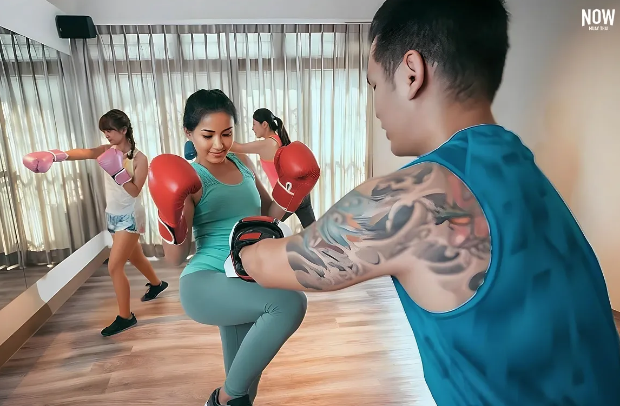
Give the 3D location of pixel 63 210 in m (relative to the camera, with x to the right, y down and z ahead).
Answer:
(-1.77, 0.05, 3.07)

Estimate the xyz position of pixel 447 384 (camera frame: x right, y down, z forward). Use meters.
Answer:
(0.21, 0.28, 0.66)

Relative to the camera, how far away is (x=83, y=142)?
3.66 m

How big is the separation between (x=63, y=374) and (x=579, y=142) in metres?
3.22

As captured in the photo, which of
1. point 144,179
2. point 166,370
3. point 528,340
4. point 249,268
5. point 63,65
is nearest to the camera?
point 528,340

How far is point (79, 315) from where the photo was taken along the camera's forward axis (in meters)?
2.81

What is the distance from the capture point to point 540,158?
2.98m

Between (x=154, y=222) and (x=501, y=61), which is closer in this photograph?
(x=501, y=61)

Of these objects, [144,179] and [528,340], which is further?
[144,179]

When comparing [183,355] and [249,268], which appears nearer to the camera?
[249,268]

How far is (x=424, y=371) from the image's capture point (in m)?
0.74

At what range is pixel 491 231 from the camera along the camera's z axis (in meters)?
0.56

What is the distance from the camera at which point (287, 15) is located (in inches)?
143

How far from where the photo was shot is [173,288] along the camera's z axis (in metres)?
3.27

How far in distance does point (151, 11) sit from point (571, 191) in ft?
11.3

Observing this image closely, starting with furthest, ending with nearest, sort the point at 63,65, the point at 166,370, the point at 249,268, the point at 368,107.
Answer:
1. the point at 368,107
2. the point at 63,65
3. the point at 166,370
4. the point at 249,268

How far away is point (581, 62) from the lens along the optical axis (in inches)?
102

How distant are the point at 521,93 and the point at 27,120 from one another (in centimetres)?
326

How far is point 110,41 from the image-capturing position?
11.9 feet

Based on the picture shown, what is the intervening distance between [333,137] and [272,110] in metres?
0.61

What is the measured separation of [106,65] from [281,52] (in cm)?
151

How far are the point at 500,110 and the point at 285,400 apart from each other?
101 inches

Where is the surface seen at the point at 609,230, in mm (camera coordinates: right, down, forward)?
(1802, 166, 2558)
